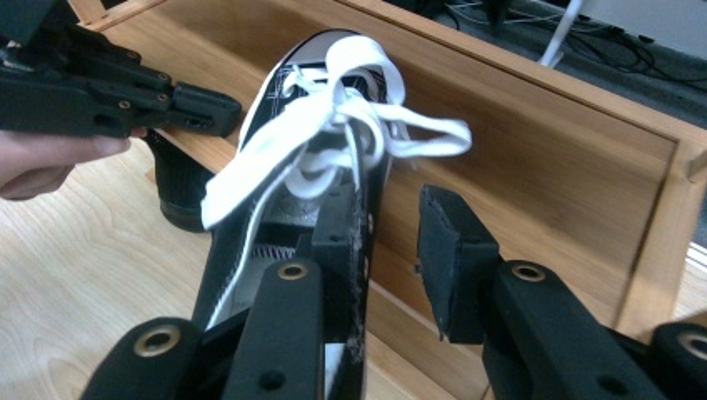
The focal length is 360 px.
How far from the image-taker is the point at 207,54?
29.6cm

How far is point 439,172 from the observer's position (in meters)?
0.229

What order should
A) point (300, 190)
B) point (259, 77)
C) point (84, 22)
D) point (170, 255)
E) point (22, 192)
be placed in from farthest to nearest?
point (170, 255), point (84, 22), point (259, 77), point (22, 192), point (300, 190)

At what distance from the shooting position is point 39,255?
0.394m

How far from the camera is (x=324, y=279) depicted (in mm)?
78

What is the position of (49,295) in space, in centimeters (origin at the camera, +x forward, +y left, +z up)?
(37.0, 31.2, -9.9)

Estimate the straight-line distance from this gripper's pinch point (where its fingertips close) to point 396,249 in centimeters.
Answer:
8.9

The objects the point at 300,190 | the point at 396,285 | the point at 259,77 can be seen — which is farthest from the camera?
the point at 259,77

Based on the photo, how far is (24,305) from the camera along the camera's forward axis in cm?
36.4

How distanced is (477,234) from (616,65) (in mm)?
1951

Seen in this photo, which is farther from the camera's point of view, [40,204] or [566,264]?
[40,204]

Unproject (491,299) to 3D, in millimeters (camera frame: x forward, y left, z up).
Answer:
(74, -28, -21)

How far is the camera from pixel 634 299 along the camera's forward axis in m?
0.180

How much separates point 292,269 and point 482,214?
0.538 feet

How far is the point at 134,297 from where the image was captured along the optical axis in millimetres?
369

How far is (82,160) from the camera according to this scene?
0.672 feet

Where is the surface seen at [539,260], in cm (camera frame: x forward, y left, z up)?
(19.5, -10.1, -3.3)

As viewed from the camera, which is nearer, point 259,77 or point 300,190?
point 300,190

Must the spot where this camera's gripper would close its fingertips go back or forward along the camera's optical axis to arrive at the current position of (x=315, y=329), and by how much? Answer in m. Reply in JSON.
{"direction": "back", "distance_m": 0.055}

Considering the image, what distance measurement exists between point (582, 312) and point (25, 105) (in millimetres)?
225

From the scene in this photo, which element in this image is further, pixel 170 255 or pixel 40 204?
pixel 40 204

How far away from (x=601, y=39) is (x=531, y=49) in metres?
0.417

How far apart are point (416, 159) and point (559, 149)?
3.83 inches

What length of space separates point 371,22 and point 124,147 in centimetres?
22.6

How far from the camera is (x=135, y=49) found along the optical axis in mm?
298

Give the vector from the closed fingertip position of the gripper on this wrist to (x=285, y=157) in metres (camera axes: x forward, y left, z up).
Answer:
(0.032, 0.036, 0.023)

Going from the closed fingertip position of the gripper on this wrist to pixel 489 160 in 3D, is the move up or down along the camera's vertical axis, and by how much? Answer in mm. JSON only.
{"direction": "up", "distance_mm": 31}
